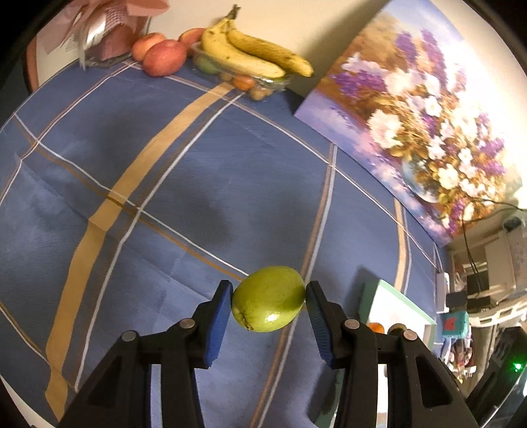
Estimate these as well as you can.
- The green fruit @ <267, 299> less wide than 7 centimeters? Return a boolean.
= true
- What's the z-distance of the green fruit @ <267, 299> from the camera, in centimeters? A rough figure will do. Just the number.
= 10
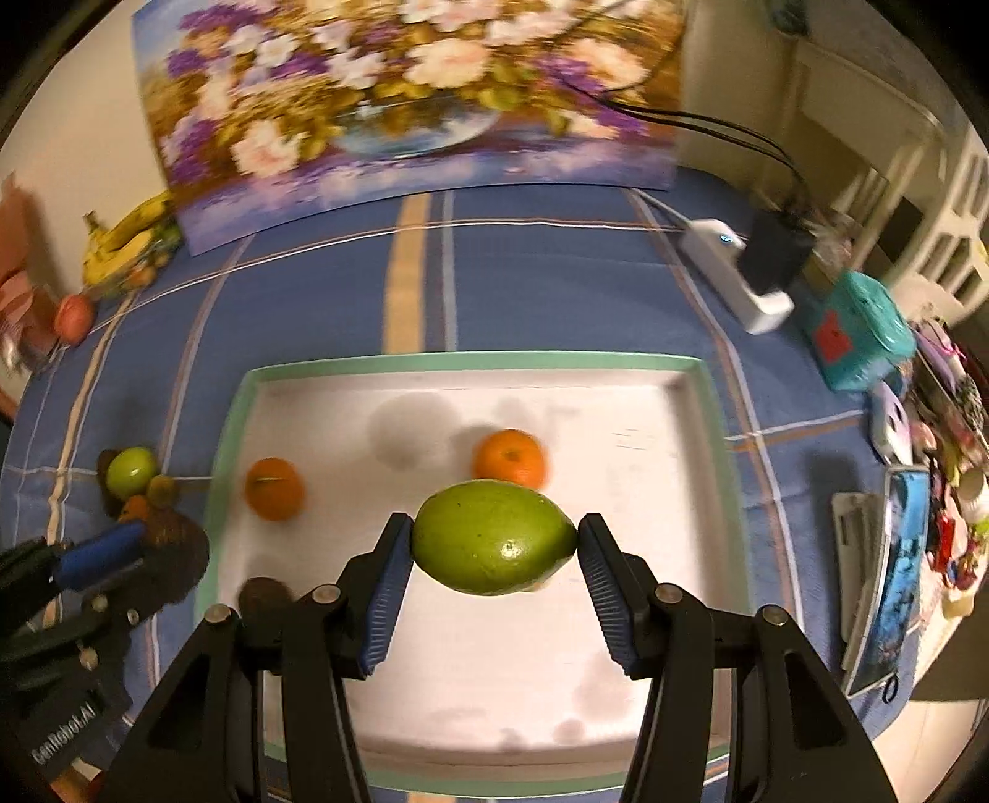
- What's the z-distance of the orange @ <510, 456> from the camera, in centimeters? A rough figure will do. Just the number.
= 18
